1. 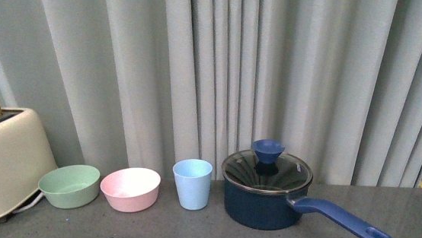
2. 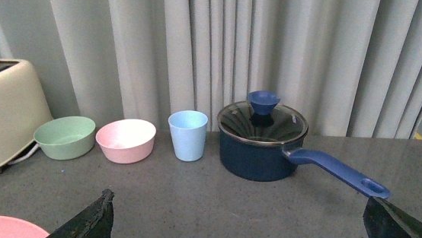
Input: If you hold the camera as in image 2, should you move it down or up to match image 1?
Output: up
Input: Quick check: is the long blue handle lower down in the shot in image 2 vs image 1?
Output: no
